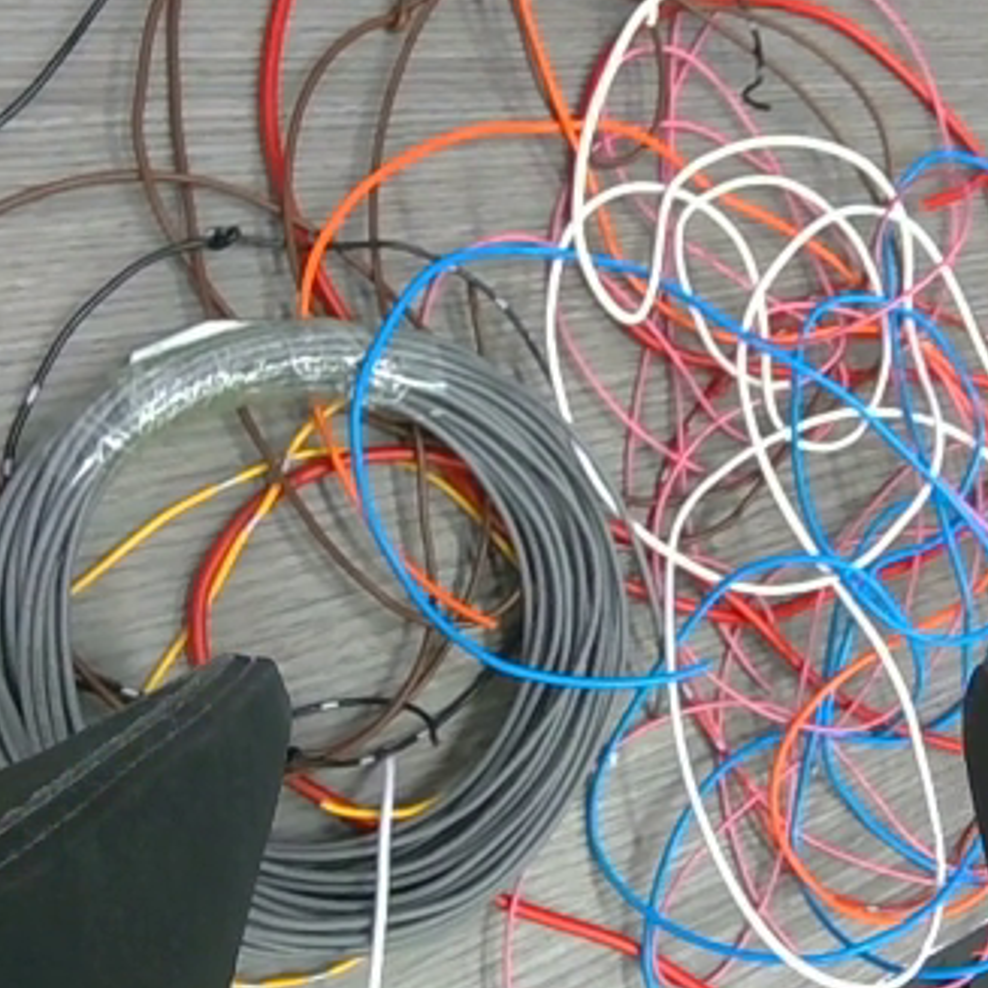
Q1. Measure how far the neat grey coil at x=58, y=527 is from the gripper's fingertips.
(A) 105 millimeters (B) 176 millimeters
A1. (A) 105 millimeters

